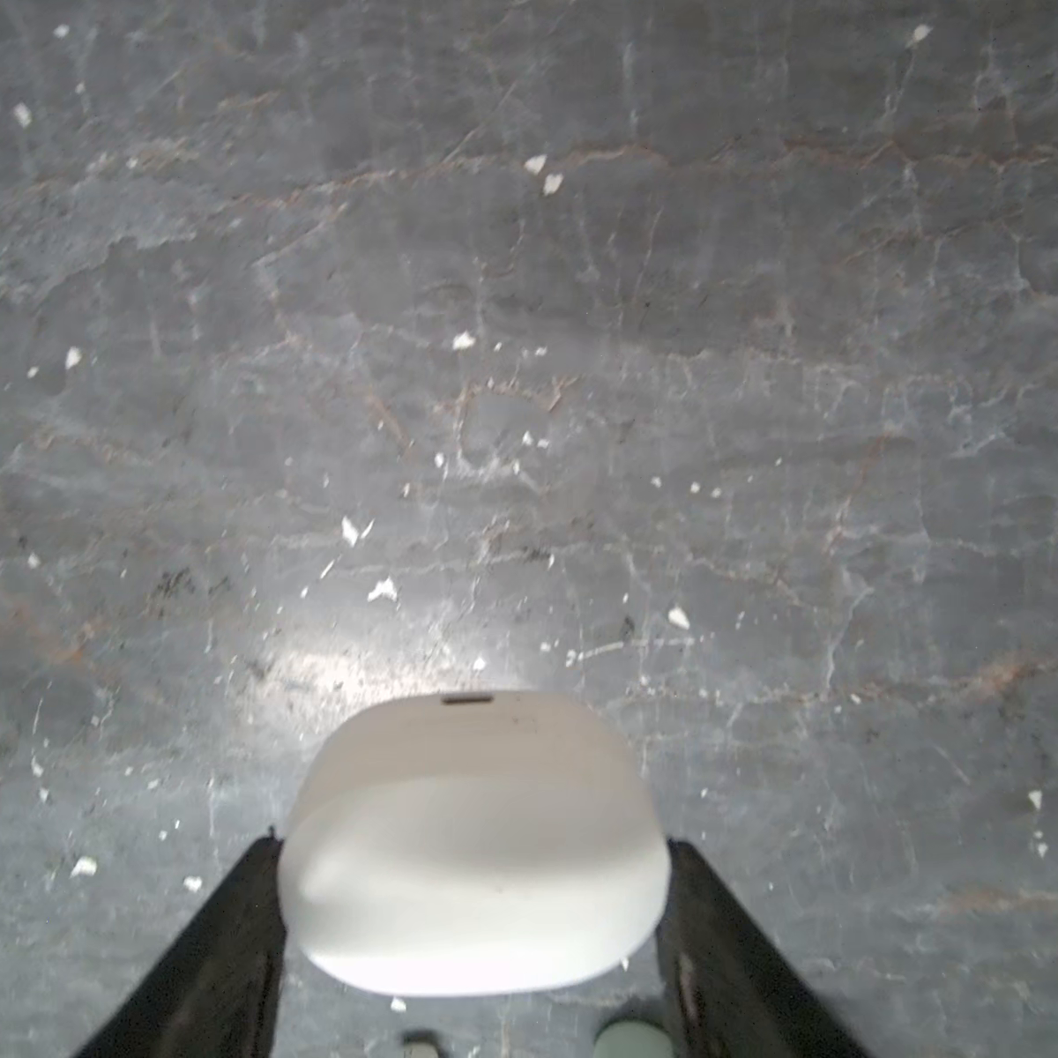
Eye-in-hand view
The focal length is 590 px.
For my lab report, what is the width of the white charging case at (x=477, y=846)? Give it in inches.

2.2 in

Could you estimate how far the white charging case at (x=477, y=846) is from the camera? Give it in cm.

8.3 cm

